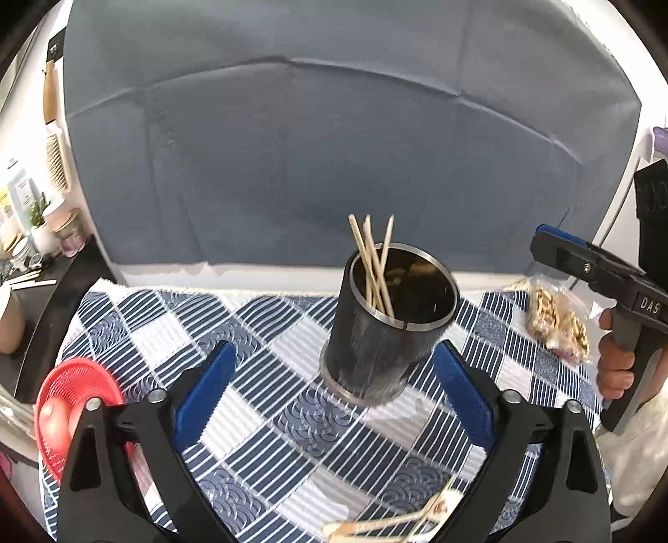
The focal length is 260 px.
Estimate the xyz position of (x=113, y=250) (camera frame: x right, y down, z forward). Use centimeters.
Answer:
(-42.3, -4.1, 35.7)

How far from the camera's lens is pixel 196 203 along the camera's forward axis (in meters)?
0.32

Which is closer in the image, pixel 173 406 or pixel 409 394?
pixel 173 406

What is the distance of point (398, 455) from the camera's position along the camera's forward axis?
0.23 meters

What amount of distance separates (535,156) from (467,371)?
1.354ft

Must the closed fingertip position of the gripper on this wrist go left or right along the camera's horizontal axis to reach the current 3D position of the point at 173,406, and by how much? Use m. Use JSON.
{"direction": "left", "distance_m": 0.051}

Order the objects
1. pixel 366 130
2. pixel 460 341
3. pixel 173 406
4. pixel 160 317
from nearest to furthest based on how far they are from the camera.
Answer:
pixel 173 406, pixel 366 130, pixel 160 317, pixel 460 341

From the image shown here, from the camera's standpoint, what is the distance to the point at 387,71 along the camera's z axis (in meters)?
0.22

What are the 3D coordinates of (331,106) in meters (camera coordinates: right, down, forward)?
(-0.002, -0.190, 0.253)

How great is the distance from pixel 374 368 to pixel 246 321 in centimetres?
20.3

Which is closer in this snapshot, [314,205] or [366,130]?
[366,130]

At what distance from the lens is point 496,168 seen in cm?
31.1

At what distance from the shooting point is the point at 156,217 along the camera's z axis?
328 mm

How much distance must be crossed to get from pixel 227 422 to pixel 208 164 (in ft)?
1.04

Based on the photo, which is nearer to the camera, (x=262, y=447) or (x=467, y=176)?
(x=262, y=447)

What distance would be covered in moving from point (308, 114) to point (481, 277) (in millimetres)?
448

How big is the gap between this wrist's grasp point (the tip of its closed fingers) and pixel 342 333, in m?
0.10

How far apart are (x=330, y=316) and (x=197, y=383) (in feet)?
0.98

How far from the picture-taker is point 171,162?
27.4 centimetres

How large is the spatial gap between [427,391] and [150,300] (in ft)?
1.41

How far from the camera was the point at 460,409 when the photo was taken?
0.08 metres

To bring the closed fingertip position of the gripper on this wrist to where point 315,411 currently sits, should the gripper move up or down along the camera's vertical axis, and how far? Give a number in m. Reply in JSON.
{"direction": "down", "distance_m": 0.127}

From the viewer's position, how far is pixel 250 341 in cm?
32.0

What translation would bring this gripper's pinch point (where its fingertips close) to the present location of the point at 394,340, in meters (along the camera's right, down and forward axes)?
(0.046, 0.017, 0.055)

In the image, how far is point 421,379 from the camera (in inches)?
12.20

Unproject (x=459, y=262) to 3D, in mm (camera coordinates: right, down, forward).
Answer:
(239, -17, 449)

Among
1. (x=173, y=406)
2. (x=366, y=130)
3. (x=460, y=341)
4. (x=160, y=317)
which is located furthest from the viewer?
(x=460, y=341)
